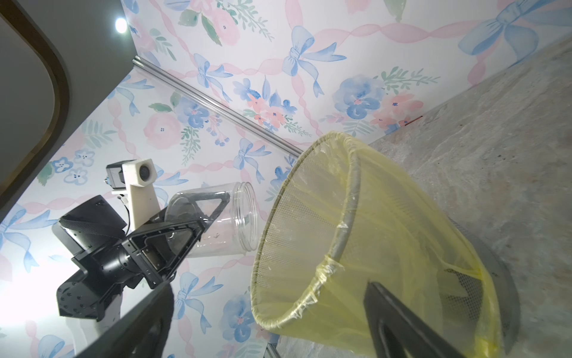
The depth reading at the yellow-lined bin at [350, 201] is 7 in.
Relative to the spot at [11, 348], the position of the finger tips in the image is higher.
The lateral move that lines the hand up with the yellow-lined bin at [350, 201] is 3 in to the right.
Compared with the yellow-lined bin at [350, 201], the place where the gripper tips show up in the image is lower.
